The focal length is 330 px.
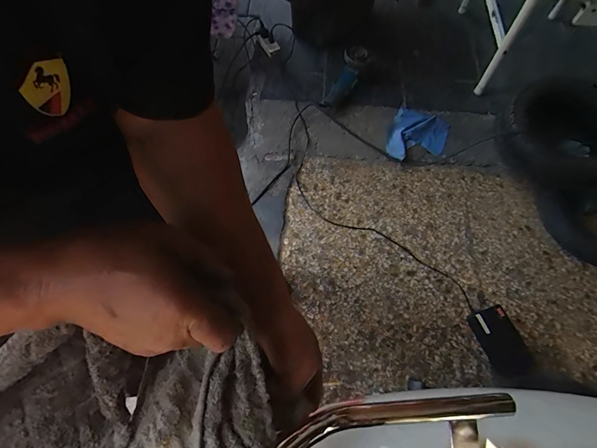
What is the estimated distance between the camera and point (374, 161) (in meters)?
1.216

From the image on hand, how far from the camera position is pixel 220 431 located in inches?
9.25

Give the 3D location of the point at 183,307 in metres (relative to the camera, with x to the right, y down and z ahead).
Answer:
(-0.069, 0.051, 0.199)

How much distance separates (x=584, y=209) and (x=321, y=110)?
108.2 cm

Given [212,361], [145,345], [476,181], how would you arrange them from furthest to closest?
1. [476,181]
2. [212,361]
3. [145,345]

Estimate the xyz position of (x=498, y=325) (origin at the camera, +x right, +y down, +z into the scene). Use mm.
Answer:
(555, 283, 913)

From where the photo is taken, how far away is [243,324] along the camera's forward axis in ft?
0.800

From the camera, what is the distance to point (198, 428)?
230 millimetres

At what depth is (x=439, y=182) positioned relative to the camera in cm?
117.8

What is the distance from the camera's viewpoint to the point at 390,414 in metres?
0.290

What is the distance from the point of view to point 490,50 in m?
1.159

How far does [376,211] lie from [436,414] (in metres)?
0.882

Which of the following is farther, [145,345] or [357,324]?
[357,324]

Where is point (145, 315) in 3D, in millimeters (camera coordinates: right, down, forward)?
(-92, 55, 197)

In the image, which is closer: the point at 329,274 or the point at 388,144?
the point at 329,274

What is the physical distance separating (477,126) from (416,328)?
81.2cm

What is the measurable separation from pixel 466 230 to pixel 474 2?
948 mm

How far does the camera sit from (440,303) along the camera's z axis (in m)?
0.991

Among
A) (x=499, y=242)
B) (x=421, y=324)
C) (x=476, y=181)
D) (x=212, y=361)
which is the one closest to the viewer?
(x=212, y=361)

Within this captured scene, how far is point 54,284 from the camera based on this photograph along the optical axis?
7.36 inches

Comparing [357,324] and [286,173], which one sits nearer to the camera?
[357,324]

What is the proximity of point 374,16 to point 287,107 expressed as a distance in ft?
2.073

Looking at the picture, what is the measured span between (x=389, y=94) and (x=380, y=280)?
670 millimetres
